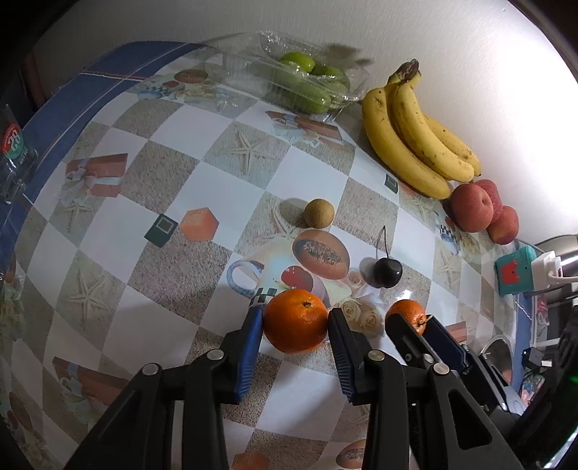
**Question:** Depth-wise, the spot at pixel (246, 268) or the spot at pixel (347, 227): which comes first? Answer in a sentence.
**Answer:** When the spot at pixel (246, 268) and the spot at pixel (347, 227) are compared by distance to the camera, the closer is the spot at pixel (246, 268).

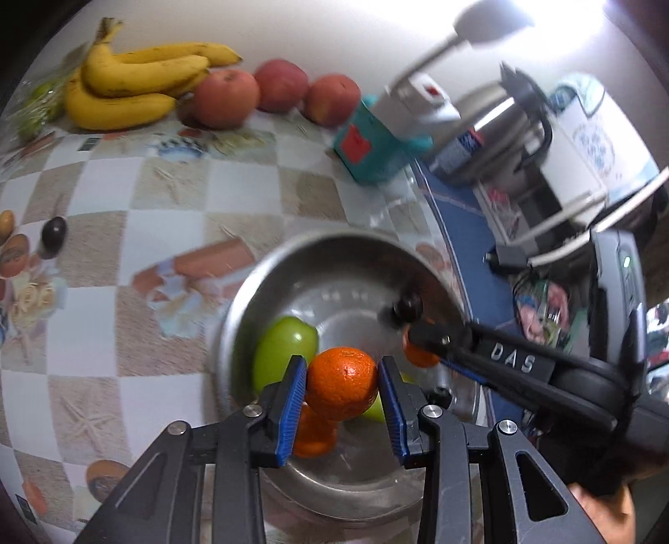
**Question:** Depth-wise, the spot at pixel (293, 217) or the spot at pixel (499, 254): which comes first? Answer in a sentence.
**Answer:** When the spot at pixel (293, 217) and the spot at pixel (499, 254) are compared by distance to the camera, the closer is the spot at pixel (293, 217).

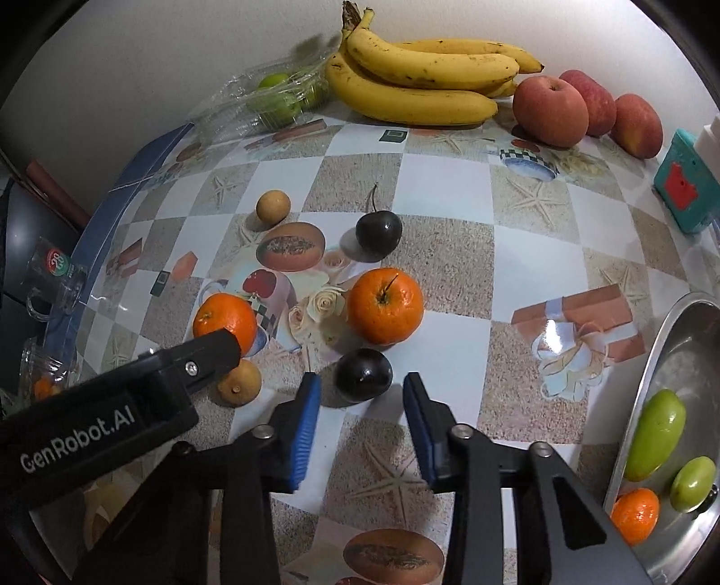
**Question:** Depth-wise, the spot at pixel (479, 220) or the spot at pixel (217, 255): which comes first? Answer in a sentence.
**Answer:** When the spot at pixel (479, 220) and the spot at pixel (217, 255) are compared by distance to the camera, the closer is the spot at pixel (479, 220).

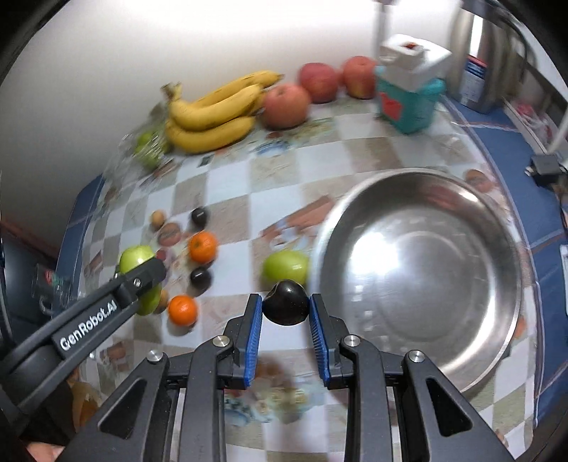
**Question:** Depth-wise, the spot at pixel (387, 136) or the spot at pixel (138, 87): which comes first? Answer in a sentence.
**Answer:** When the spot at pixel (387, 136) and the spot at pixel (138, 87) are compared by distance to the camera, the closer is the spot at pixel (387, 136).

